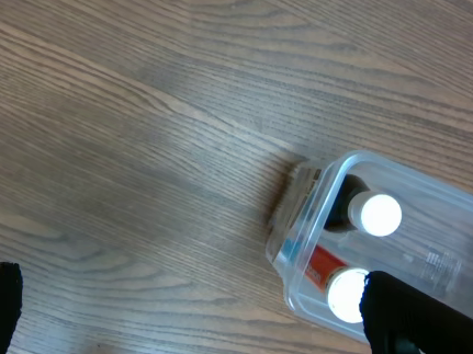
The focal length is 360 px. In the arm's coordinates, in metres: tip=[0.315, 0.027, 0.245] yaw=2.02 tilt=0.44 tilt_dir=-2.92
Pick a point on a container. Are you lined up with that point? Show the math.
Container: pixel (460, 250)
Going straight down, the gripper lands at: (161, 185)
Gap right in the picture: about 0.319 m
Gap up in the picture: about -0.069 m
Picture right, in the arm's axes = (cos(yaw), sin(yaw)) = (cos(2.02), sin(2.02)) = (-0.434, 0.901)
Picture up, in the arm's axes = (-sin(yaw), cos(yaw)) = (-0.901, -0.434)
Move = gap right * picture right + gap up * picture up = 0.319 * (-0.434, 0.901) + (-0.069) * (-0.901, -0.434) = (-0.076, 0.317) m
Goal = tip + move = (0.315, 0.027) + (-0.076, 0.317) = (0.239, 0.344) m
Length of the move = sqrt((-0.076)^2 + 0.317^2) = 0.326 m
Lined up (within 0.02 m)? 0.326 >= 0.02, so no
